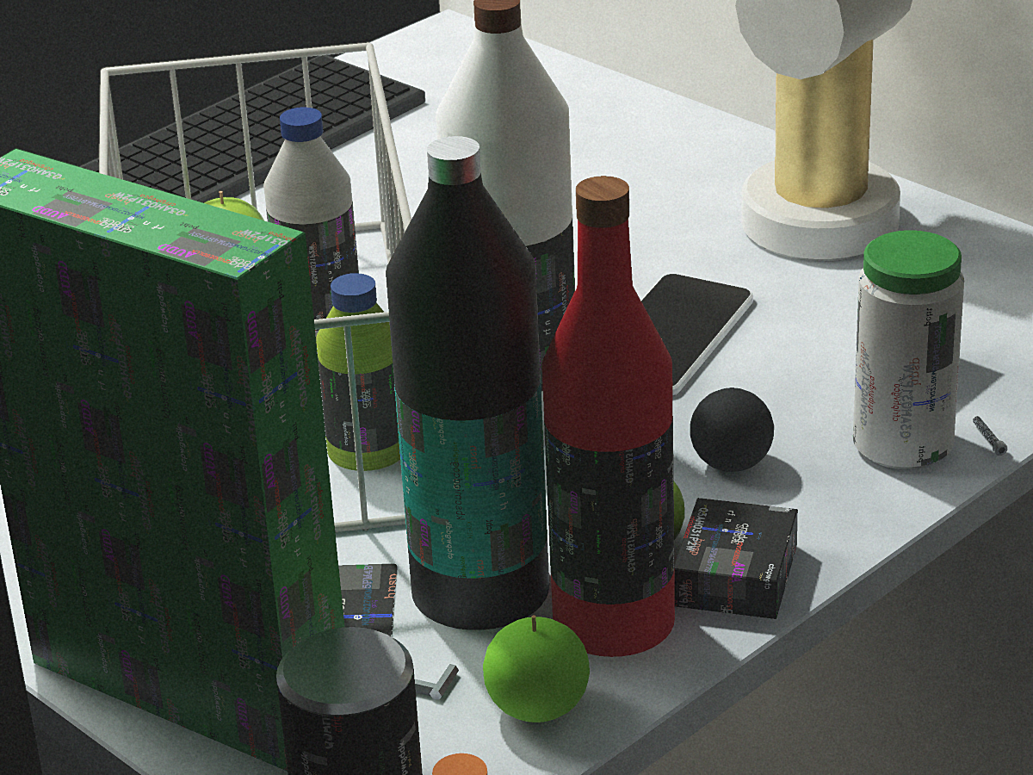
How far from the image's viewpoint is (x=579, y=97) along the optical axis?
7.059 feet

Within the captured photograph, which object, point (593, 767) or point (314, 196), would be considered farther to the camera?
point (314, 196)

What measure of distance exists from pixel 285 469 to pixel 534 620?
0.624ft

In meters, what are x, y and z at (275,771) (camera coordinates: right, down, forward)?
(-0.139, 0.222, 1.404)

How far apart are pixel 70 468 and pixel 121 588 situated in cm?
7.9

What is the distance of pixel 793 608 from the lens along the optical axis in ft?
4.965

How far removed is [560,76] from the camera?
2.191 m

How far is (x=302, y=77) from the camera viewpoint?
2.171 meters

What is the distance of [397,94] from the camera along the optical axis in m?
2.136

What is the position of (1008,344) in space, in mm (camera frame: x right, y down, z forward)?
(358, -31, 1768)

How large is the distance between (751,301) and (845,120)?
158 millimetres

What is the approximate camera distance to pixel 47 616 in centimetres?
146.4

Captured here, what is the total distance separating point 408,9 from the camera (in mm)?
4710

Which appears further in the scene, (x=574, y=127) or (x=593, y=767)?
(x=574, y=127)

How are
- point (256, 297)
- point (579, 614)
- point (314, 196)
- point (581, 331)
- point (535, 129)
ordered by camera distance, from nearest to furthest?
point (256, 297)
point (581, 331)
point (579, 614)
point (535, 129)
point (314, 196)

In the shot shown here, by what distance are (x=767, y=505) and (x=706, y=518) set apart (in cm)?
4.2

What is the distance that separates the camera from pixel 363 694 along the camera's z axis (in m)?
1.286
